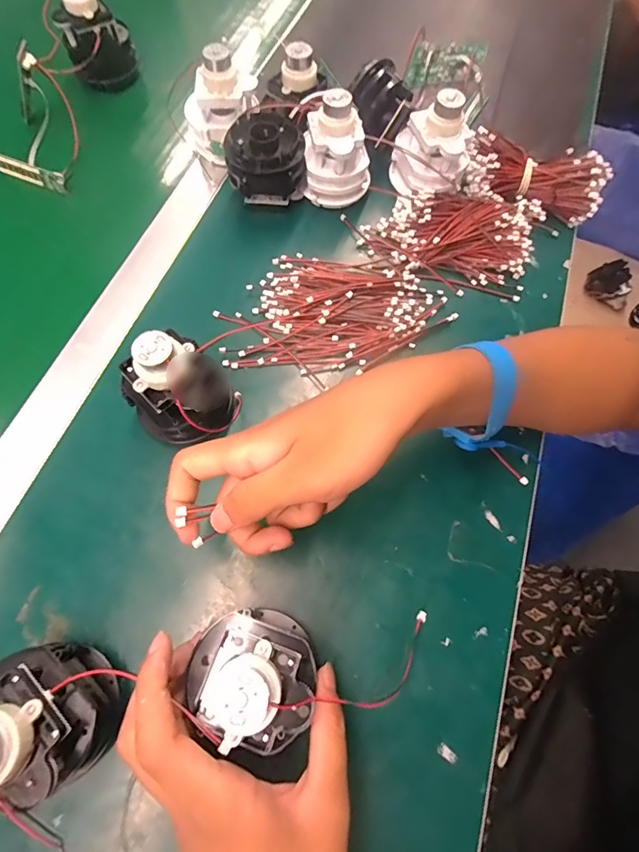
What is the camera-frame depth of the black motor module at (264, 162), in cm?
39.3
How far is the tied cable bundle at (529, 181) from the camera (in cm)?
40.4
